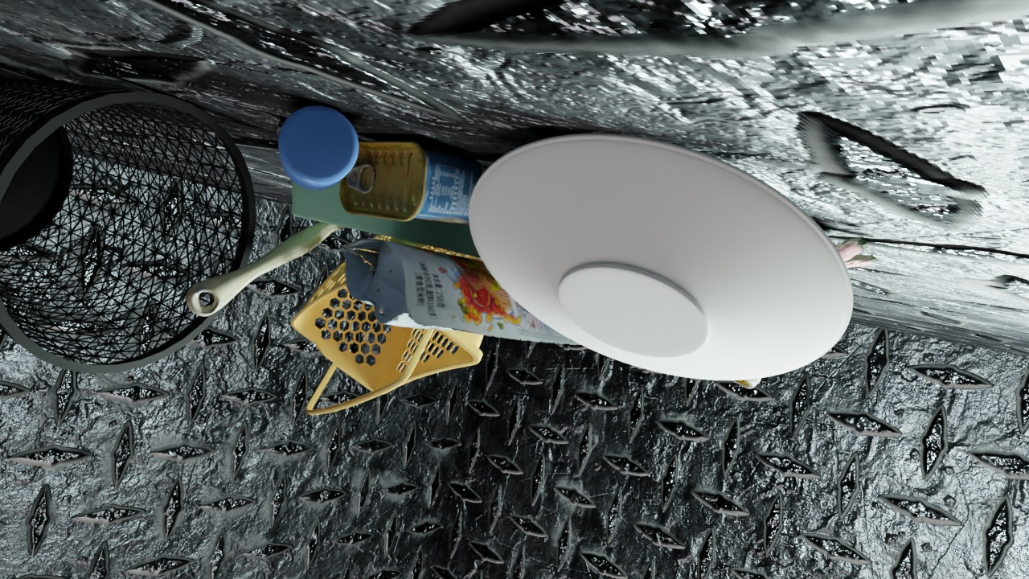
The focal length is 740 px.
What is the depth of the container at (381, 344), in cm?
69.1
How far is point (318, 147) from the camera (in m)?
0.484
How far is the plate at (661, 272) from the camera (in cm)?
43.6
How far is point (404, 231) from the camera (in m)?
0.599
